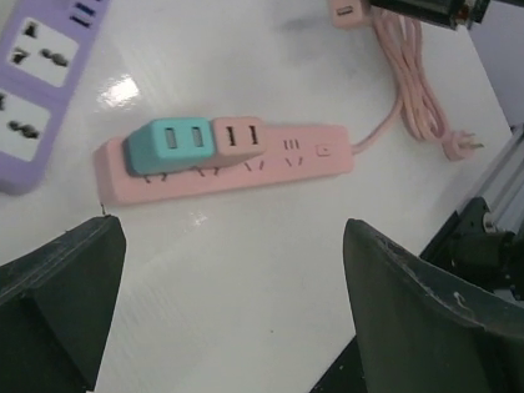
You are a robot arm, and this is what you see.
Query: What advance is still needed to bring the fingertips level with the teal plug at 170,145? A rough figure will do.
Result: 11 centimeters.
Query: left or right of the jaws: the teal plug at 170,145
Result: Left.
